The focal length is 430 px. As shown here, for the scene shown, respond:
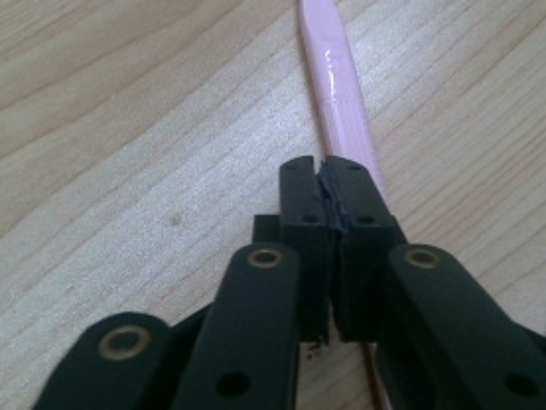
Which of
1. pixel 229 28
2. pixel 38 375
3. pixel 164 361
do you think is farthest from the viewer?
pixel 229 28

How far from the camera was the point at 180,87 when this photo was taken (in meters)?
0.12

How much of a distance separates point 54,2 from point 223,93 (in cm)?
5.6

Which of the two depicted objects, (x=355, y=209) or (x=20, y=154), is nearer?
(x=355, y=209)

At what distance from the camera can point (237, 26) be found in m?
0.13

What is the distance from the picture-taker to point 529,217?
0.392 feet

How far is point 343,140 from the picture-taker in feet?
0.37

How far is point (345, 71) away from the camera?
0.12 meters

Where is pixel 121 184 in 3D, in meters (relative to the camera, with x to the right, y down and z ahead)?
(-0.040, -0.006, 0.116)

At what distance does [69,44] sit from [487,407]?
13.0 cm

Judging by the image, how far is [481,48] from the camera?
0.13 m

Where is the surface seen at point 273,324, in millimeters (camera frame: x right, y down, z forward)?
(0, 17, 60)

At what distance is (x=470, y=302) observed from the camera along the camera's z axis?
0.06 meters

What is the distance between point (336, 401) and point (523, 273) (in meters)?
0.06

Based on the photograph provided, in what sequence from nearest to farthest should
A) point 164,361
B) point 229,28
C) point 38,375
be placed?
point 164,361 < point 38,375 < point 229,28

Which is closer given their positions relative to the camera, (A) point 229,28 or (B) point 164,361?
(B) point 164,361

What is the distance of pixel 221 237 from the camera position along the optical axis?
0.377 feet

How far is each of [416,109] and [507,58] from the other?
0.117 ft

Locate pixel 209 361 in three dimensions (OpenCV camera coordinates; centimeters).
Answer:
(-0.8, 2.0, 5.4)

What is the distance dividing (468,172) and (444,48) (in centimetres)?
4.0

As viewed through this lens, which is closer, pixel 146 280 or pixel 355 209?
pixel 355 209

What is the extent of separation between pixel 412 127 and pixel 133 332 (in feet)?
0.31

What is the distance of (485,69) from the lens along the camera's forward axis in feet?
0.42
